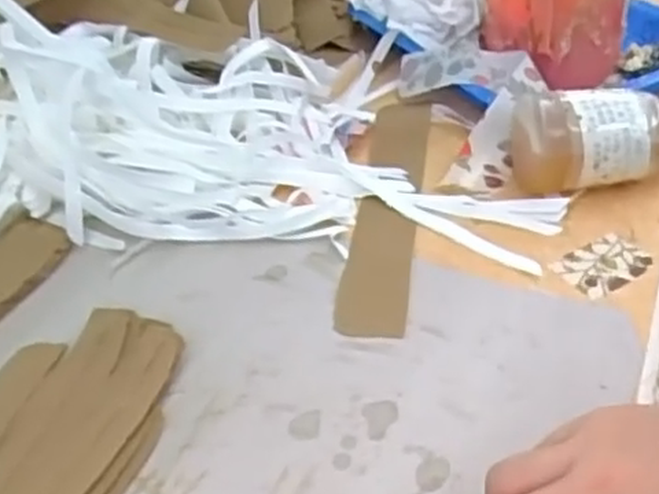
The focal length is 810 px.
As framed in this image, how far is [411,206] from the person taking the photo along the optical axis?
53.2 centimetres

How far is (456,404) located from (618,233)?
0.548 ft

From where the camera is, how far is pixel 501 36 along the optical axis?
612 millimetres

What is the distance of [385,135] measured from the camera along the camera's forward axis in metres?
0.605

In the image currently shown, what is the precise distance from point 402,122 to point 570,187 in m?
0.148

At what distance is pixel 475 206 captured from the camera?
0.527 meters

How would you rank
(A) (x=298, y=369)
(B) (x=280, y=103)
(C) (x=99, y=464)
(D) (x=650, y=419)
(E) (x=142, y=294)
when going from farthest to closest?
(B) (x=280, y=103) > (E) (x=142, y=294) > (A) (x=298, y=369) > (C) (x=99, y=464) > (D) (x=650, y=419)

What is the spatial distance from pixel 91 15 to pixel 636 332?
482 millimetres

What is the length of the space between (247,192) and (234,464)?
0.206 m

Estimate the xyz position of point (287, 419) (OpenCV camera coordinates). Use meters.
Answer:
(-0.020, 0.085, 0.406)

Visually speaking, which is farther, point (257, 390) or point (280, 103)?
point (280, 103)

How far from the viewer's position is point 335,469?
1.256ft

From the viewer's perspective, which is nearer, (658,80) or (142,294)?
(142,294)

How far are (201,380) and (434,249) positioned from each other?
0.164 m

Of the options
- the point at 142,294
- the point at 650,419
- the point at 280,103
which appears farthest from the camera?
the point at 280,103

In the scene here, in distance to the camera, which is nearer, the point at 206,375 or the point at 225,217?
the point at 206,375

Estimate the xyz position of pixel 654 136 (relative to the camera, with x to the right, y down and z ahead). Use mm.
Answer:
(205, -70, 499)

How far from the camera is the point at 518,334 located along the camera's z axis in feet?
1.442

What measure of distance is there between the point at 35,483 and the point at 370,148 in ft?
1.062

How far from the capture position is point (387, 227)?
1.714ft

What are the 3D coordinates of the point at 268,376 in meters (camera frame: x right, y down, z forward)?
(-0.032, 0.068, 0.431)

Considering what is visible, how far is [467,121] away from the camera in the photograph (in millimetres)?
597

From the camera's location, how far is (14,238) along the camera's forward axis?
1.708 feet
